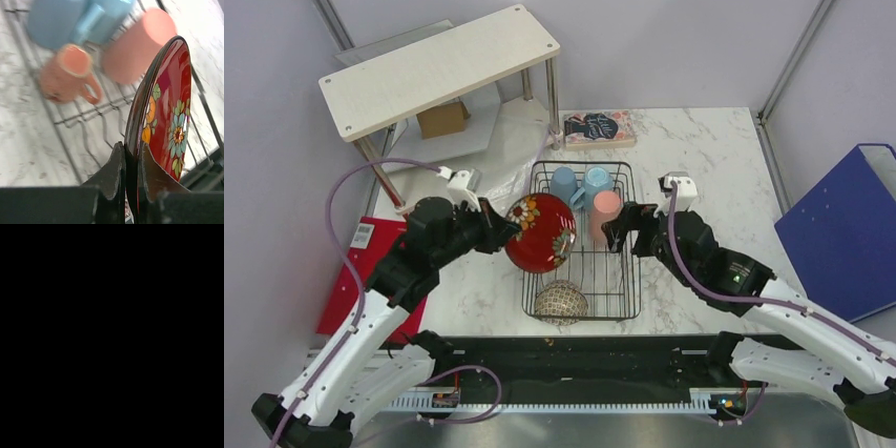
In the actual world, the plate at (169, 109) is how far from pixel (129, 34)?
(1) 36.1 centimetres (2) 18.0 centimetres
2
If I'm looking through this camera, how far away is pixel (50, 155)?
(1) 220.5 centimetres (2) 35.4 centimetres (3) 65.1 centimetres (4) 119.8 centimetres
2
Give me the range from the camera to pixel (39, 160).
(1) 70.9 centimetres (2) 34.5 centimetres
2
Estimate the camera's range to the plate at (169, 109).
(1) 19.7 centimetres (2) 51.9 centimetres (3) 84.4 centimetres (4) 32.0 centimetres
1
Depth order question: does pixel (129, 34) come after pixel (208, 81) going away from the camera?
(1) No (2) Yes
1
Range to pixel (68, 5)?
(1) 29.4 centimetres (2) 57.5 centimetres
1
Estimate the real-world distance between pixel (39, 160) and pixel (50, 155).
1.7 centimetres
So how far is pixel (65, 28) from pixel (92, 164)?
(1) 12.4 centimetres (2) 22.1 centimetres
2
